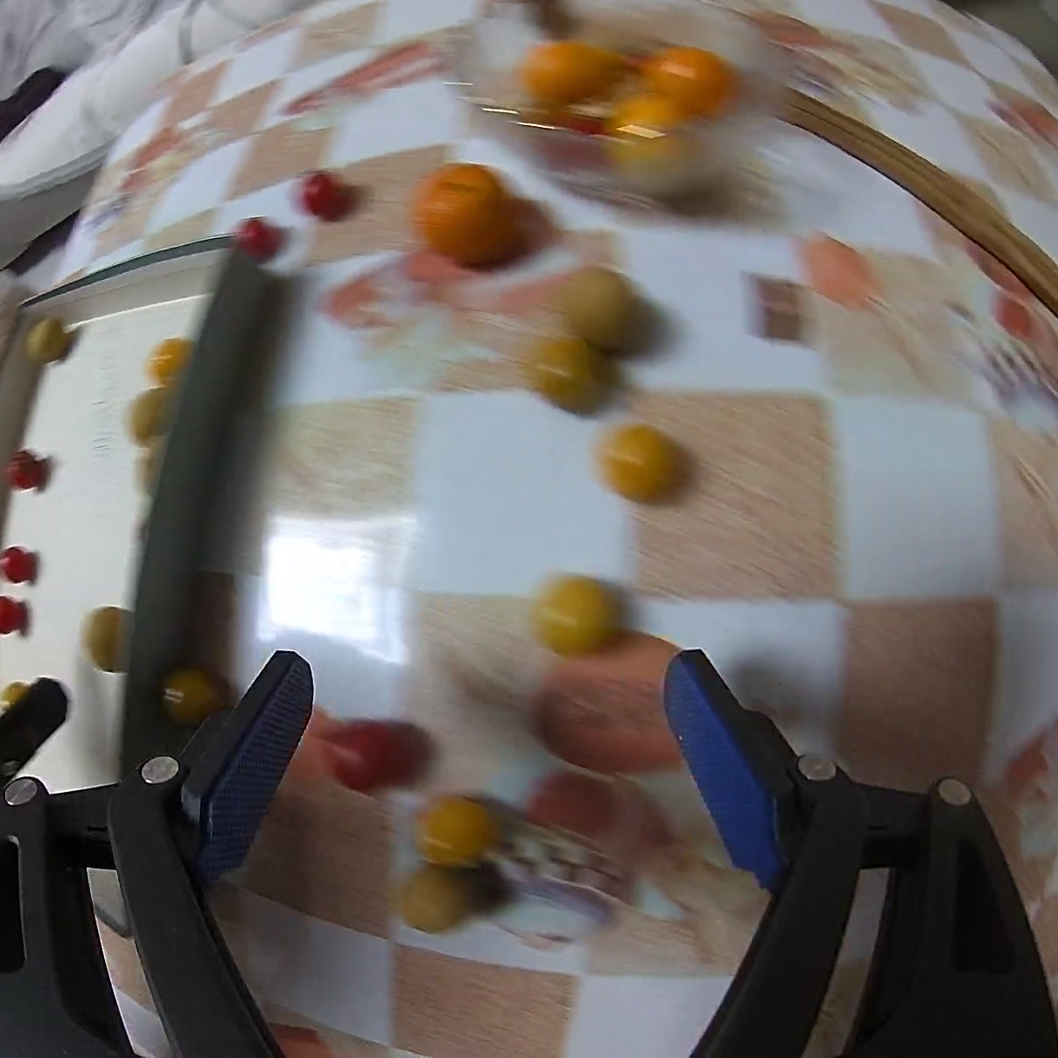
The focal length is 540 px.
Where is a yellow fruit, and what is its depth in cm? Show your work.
Pixel: (575, 609)
Opposite edges: (531, 615), (620, 615)
Apparent span = 620 − 531 = 89 px
Physical span ≈ 2.3 cm
Depth = focal length × physical span / apparent span = 540 × 2.3 / 89 = 14.0 cm
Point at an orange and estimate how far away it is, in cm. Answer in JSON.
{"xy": [463, 206], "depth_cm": 15.4}
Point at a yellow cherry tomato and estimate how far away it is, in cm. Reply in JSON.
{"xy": [458, 830], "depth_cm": 13.0}
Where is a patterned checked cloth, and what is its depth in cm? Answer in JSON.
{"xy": [900, 538], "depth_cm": 12.8}
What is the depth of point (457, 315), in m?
0.178
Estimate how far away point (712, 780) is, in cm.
8.2
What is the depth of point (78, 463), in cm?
21.5
